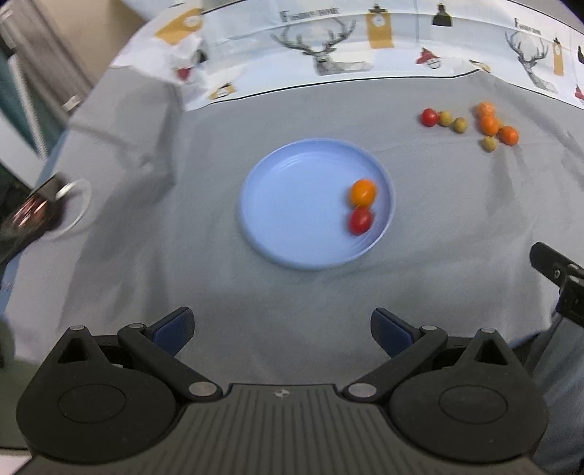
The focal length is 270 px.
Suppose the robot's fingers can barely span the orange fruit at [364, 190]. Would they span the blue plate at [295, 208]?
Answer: No.
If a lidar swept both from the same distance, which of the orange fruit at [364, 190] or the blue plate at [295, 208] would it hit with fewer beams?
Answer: The orange fruit.
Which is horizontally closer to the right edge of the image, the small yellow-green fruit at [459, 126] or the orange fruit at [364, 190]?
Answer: The small yellow-green fruit.
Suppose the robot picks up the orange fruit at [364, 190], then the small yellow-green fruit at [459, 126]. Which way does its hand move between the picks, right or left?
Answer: Right.
